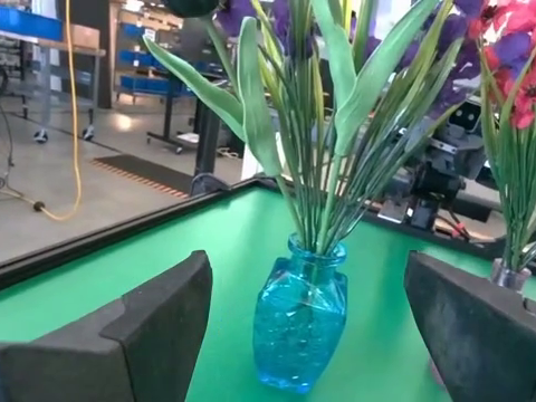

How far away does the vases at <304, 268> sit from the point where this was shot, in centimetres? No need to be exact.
27
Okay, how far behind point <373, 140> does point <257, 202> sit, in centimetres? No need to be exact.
48
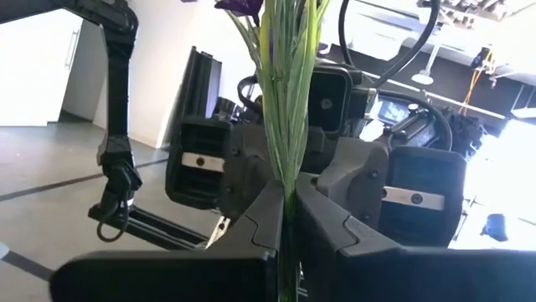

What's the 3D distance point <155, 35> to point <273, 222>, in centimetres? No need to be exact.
430
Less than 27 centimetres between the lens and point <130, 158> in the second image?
No
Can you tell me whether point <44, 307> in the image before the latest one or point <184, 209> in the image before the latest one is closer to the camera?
point <44, 307> in the image before the latest one
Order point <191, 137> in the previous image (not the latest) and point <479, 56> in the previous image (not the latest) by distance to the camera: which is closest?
point <479, 56> in the previous image (not the latest)
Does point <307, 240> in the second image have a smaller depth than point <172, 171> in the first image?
Yes
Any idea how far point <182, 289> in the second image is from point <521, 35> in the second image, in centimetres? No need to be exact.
463
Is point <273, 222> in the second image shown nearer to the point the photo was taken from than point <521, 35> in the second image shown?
Yes
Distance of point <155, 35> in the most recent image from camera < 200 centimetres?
No
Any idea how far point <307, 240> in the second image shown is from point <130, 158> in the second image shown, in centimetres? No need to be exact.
54
